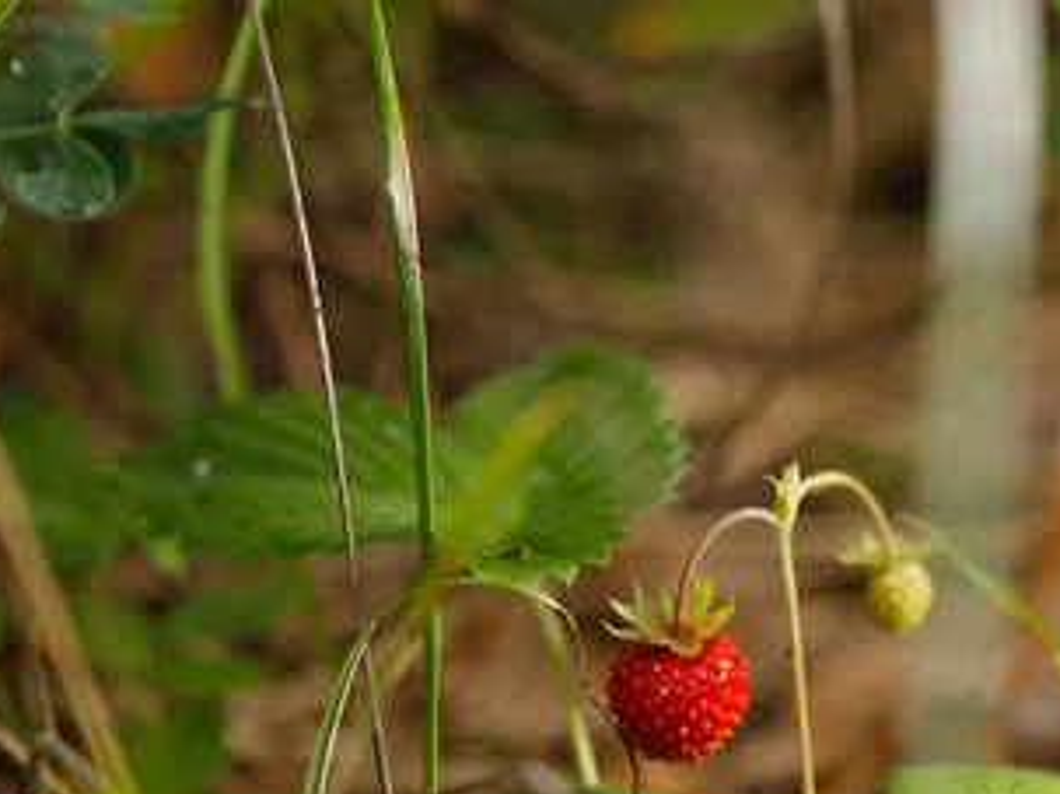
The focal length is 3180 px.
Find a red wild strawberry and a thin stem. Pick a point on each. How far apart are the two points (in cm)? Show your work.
Red wild strawberry: at (676, 676), depth ≈ 29.2 cm
Thin stem: at (802, 715), depth ≈ 29.0 cm
Difference across the image ≈ 1.2 cm
Depth difference = 29.2 − 29.0 = 0.2 cm
Total distance = √(difference across the image² + depth difference²) = √(1.2² + 0.2²) = 1.2 cm
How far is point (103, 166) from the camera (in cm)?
32.1
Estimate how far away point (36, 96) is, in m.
0.322
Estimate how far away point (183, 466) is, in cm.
32.9
